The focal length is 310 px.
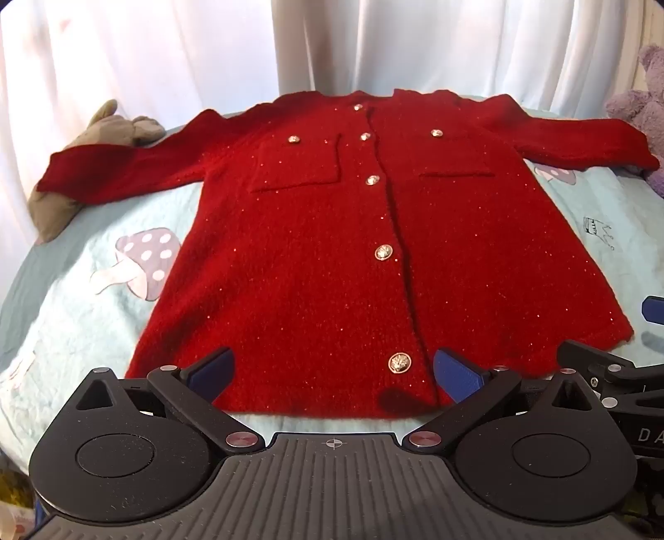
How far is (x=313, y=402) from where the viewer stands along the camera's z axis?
0.20 metres

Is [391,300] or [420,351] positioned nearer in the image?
[420,351]

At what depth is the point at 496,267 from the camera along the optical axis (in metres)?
0.25

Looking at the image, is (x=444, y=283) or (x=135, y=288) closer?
(x=444, y=283)

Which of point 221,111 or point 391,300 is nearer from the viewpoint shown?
point 391,300

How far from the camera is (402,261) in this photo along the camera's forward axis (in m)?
0.26

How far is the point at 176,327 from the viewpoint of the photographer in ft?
0.74

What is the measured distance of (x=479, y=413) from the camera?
6.7cm

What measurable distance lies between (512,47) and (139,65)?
2.591 ft

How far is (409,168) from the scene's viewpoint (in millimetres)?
344

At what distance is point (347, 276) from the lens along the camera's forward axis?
0.25m

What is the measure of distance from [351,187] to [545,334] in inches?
9.39

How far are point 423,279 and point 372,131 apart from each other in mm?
263

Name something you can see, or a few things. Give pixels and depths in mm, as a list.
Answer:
- grey plush [96, 137]: 457 mm
- red knit cardigan [316, 258]: 267 mm
- lowest button [399, 362]: 201 mm

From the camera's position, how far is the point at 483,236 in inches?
10.71

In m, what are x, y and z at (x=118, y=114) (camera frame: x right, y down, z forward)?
(-0.515, -0.389, 0.558)

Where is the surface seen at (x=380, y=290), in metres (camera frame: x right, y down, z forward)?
(0.038, 0.012, 0.239)

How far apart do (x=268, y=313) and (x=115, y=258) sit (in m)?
0.27
